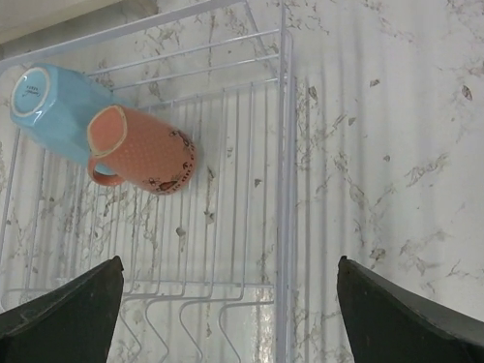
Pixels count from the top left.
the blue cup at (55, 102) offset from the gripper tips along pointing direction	19.5 cm
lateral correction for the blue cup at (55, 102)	Left
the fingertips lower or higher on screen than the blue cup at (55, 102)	Lower
